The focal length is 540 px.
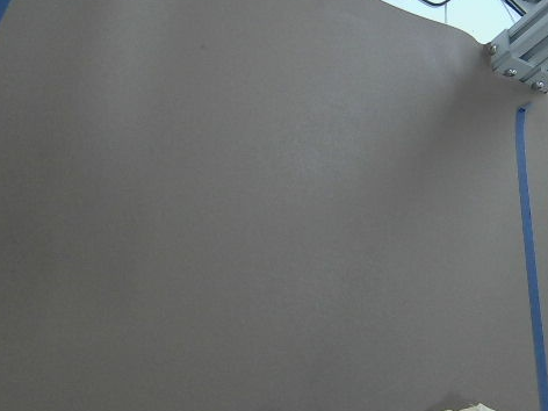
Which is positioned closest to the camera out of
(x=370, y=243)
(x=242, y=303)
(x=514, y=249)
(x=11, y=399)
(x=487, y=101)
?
(x=11, y=399)

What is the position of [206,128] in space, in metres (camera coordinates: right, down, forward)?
(-0.043, -0.049, 0.345)

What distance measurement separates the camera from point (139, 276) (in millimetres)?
295

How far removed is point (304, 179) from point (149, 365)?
151mm

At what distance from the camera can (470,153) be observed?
16.82 inches

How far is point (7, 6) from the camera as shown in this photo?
32.6 centimetres

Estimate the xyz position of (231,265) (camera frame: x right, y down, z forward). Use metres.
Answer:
(-0.024, 0.035, 0.317)

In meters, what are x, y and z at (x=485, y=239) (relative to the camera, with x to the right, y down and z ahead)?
(0.159, 0.026, 0.398)

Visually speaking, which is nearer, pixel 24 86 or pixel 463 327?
pixel 24 86

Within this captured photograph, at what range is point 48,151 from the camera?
30.2 centimetres

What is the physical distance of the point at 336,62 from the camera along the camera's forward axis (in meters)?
0.409

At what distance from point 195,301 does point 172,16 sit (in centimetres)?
19.3

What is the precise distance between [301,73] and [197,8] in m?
0.085

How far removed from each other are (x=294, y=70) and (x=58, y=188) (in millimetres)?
183

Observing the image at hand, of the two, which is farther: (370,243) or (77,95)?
(370,243)

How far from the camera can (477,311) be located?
0.369 meters

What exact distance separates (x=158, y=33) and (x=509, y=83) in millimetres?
313

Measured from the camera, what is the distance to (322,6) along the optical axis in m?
0.426

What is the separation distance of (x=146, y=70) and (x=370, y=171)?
0.165 meters

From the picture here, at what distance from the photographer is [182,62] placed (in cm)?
35.7

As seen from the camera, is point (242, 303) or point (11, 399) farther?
point (242, 303)

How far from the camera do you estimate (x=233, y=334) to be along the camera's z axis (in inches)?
11.89

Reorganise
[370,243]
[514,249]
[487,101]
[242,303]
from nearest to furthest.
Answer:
1. [242,303]
2. [370,243]
3. [514,249]
4. [487,101]
